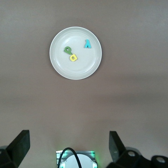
teleop check: sideways distance from claw to the beige plate at x=78, y=69?
0.012 meters to the right.
Tell me whether the jaws would still fall short of the beige plate at x=78, y=69 once pushed 1 meter along their axis. True or false?
False.
What's the vertical misalignment between the gripper heading and the beige plate at x=78, y=69, seen in the wrist cam?
0.074 meters up.
